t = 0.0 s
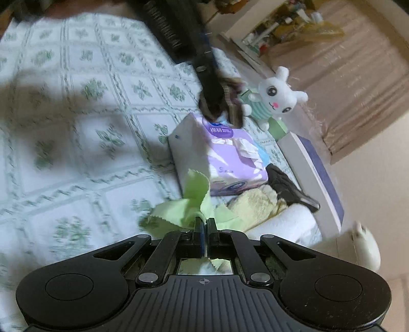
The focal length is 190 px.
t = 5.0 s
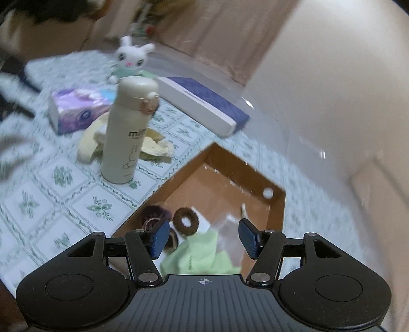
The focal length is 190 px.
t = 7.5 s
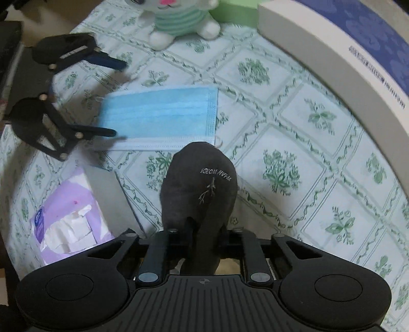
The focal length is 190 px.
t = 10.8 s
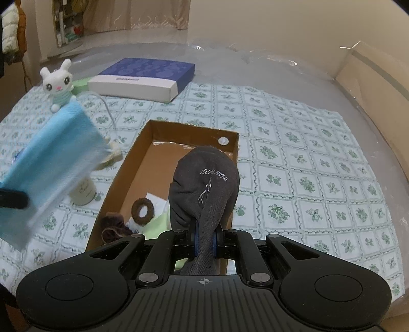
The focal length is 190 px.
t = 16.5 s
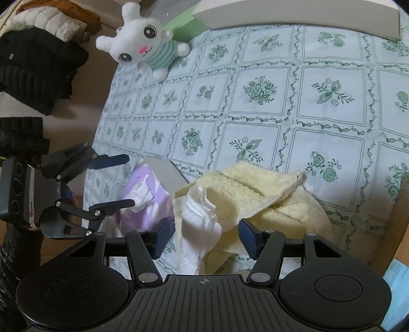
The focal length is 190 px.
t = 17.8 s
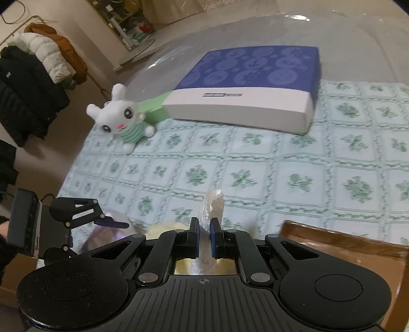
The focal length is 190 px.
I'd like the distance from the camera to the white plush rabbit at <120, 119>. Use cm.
43.8 cm.
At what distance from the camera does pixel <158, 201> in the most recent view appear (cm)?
39.5 cm.
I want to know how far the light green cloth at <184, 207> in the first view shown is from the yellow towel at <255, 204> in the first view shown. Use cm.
15.6 cm.
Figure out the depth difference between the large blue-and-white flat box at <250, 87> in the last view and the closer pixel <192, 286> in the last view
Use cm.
29.6 cm.
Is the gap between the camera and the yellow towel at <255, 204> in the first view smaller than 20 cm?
No.
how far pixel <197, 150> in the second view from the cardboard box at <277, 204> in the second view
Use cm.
25.1 cm.
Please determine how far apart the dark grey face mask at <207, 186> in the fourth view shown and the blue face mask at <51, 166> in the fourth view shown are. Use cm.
14.9 cm.
